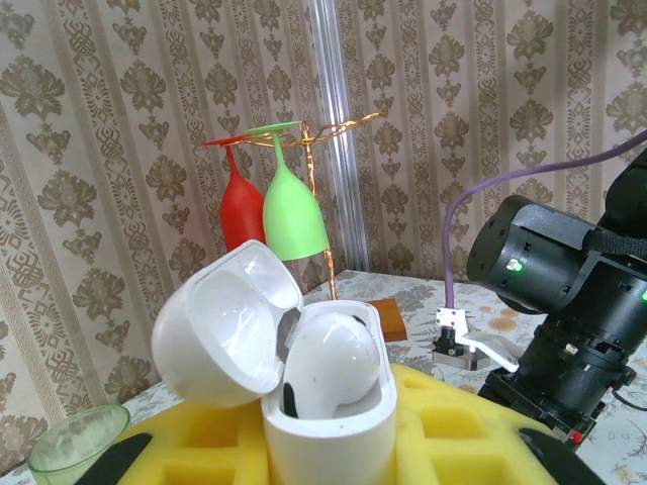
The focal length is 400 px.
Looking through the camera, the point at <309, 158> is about 23.6 inches away.
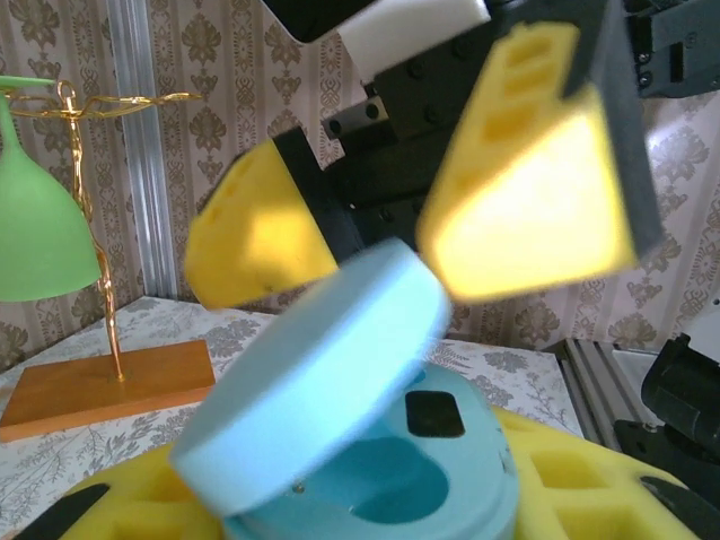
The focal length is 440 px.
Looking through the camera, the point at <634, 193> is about 3.2 inches away.
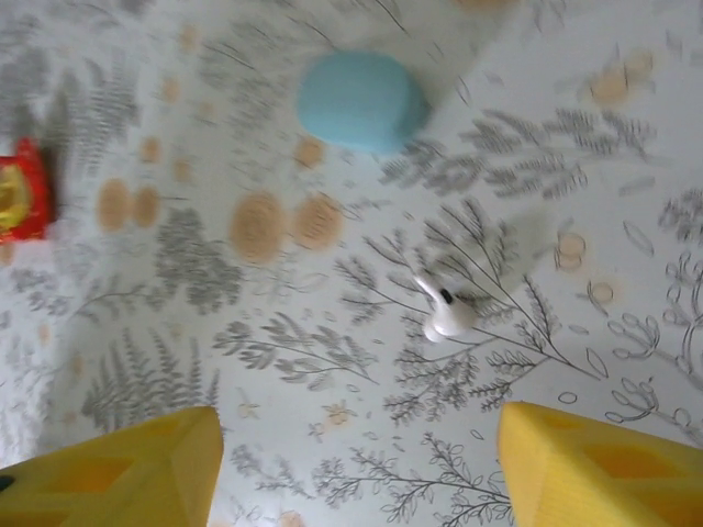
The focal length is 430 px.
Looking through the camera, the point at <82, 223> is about 13.4 inches away.
